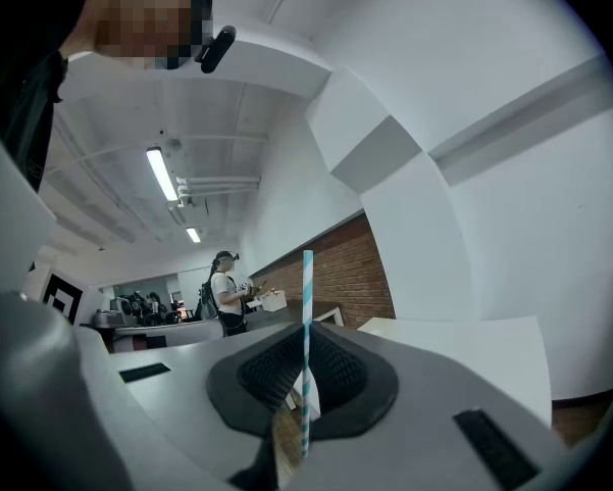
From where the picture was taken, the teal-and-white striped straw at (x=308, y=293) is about 0.3 ft away.
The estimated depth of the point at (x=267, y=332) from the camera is 0.3 ft.
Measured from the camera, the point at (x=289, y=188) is 5.4 ft away.
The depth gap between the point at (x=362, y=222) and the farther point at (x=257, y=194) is 5.4 ft.
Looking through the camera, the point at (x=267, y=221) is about 7.9 ft away.
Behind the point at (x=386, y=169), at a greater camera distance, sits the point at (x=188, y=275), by 11.6 ft.
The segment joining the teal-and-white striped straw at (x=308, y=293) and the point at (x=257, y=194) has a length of 9.6 ft.
